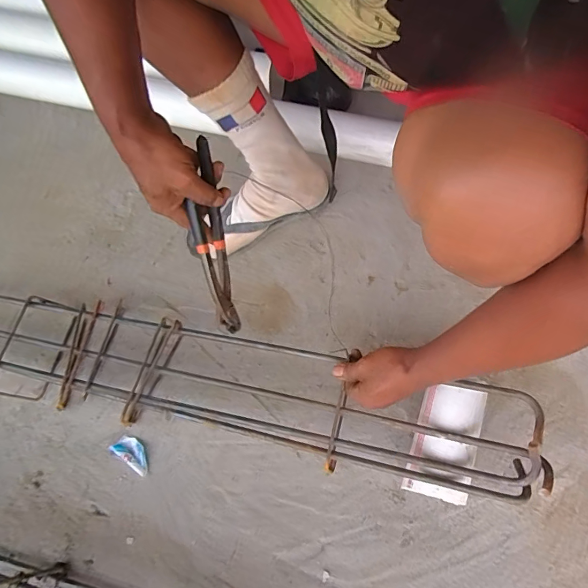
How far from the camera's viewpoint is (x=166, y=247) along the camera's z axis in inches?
28.98

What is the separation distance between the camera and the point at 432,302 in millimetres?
631

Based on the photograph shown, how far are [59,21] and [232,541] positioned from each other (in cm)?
56.2

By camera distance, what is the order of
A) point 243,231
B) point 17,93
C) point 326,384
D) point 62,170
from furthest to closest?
point 17,93 > point 62,170 > point 243,231 > point 326,384

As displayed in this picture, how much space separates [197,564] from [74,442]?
24.3 cm

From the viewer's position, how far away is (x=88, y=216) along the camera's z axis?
79.4 cm

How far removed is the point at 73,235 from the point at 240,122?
1.317 feet

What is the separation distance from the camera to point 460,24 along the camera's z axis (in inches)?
8.47

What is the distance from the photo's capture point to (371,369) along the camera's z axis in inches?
17.93

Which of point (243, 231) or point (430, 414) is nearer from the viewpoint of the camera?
point (430, 414)

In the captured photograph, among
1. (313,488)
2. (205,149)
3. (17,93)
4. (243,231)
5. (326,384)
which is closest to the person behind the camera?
(205,149)

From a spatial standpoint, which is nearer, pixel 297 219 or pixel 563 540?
pixel 563 540

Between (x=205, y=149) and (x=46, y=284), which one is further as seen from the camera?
(x=46, y=284)

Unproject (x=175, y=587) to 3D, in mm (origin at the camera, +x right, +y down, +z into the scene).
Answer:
(-138, 352, 511)

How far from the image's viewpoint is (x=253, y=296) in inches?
26.49

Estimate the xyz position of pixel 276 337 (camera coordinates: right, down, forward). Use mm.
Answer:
(-22, 66, 639)

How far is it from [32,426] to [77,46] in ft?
1.664

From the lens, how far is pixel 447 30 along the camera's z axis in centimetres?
22.4

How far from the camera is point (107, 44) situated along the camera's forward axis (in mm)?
358

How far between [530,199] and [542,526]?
1.525ft

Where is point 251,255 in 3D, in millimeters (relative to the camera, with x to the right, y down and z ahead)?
(-66, -63, 703)

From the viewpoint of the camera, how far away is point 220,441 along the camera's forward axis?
57.0 cm

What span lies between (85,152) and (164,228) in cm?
26.0
